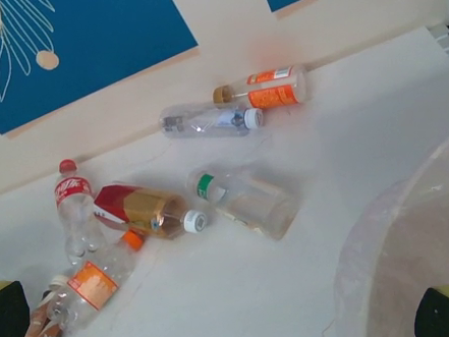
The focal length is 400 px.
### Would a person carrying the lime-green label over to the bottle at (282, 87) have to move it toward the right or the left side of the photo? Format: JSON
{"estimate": "right"}

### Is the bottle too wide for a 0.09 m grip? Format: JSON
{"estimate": false}

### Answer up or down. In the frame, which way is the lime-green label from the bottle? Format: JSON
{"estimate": "down"}

